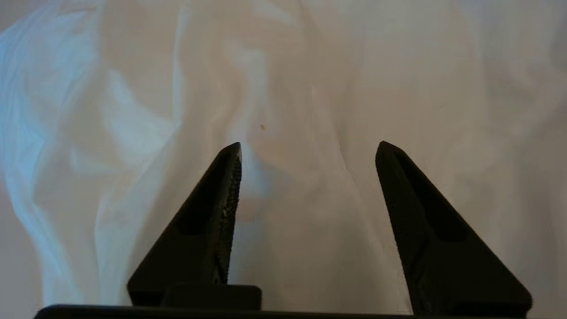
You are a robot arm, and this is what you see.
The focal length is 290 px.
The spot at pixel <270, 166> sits 19.7 cm from the camera.
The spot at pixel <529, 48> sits 17.6 cm from the camera.
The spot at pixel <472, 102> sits 18.0 cm from the camera.
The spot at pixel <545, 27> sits 17.5 cm from the camera.
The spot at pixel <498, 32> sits 17.5 cm from the camera.
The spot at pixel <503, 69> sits 17.7 cm from the camera.
